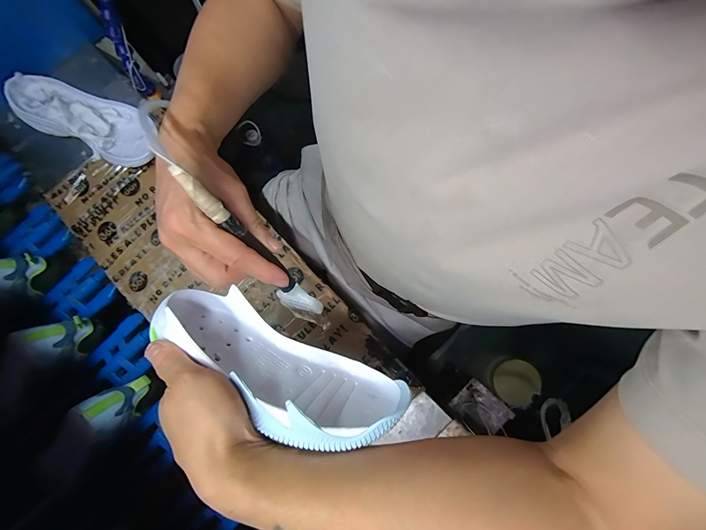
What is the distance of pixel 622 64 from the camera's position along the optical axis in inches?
4.62

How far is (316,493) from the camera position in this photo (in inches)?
7.78

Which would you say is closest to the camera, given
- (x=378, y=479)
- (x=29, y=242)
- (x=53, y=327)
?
(x=378, y=479)

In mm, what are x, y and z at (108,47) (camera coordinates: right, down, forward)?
(-486, -432, 632)

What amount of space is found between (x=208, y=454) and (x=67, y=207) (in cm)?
57.0

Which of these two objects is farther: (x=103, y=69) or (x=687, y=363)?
(x=103, y=69)

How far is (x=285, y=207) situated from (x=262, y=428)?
44.2 centimetres

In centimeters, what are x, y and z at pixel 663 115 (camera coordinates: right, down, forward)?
(11.7, -5.7, 12.0)

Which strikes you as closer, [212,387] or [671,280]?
[671,280]

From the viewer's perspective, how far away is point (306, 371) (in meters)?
0.291

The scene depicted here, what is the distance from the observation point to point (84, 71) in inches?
22.90

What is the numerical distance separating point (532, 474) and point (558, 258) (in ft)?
0.436

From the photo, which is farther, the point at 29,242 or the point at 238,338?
the point at 29,242

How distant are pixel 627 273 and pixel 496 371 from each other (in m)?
0.410

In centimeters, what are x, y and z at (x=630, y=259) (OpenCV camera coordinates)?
(13.4, -0.2, 15.4)

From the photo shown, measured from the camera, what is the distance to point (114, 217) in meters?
0.537

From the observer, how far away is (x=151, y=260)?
0.521 meters

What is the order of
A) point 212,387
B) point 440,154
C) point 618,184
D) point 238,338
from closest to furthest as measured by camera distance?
point 618,184, point 440,154, point 212,387, point 238,338

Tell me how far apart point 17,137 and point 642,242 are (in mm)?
884

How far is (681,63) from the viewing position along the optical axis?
110mm

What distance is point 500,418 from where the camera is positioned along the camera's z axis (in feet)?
1.726

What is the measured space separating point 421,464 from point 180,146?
0.293 m

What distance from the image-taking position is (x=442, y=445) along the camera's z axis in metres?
0.225
